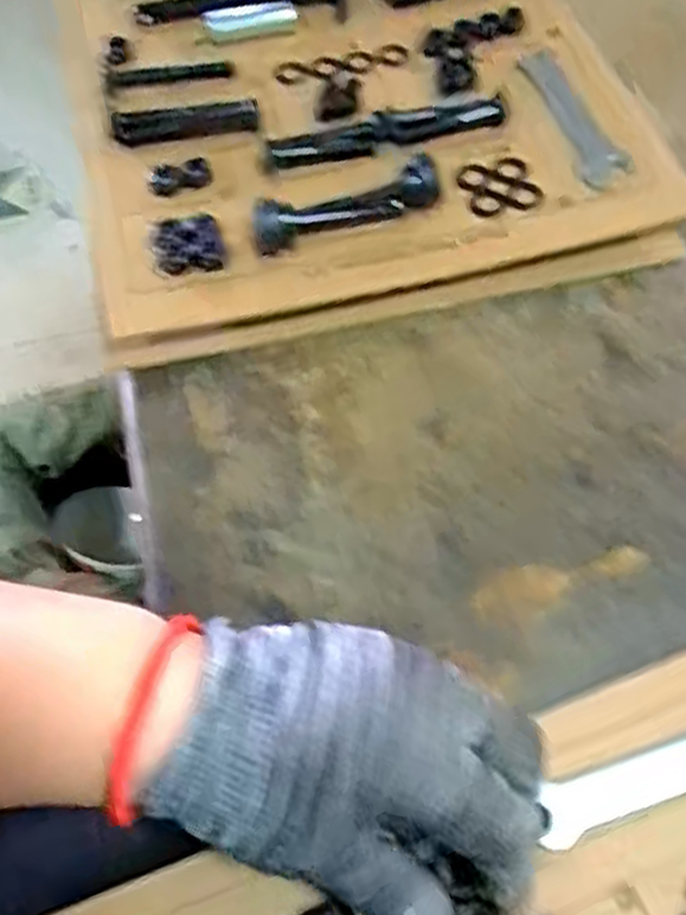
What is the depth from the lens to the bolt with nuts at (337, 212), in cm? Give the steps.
Edges: (251, 232), (438, 174)
Actual size parallel to the image plane ≈ 9.9 cm
Apparent size = sqrt((438 - 251)^2 + (232 - 174)^2) = 196 px
Focal length ≈ 860 px
Distance = focal length * actual size / apparent size = 860 * 9.9 / 196 = 43.4 cm
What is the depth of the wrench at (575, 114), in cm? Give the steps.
Edges: (521, 56), (613, 181)
Actual size parallel to the image plane ≈ 8.4 cm
Apparent size = sqrt((613 - 521)^2 + (181 - 56)^2) = 155 px
Distance = focal length * actual size / apparent size = 860 * 8.4 / 155 = 46.6 cm
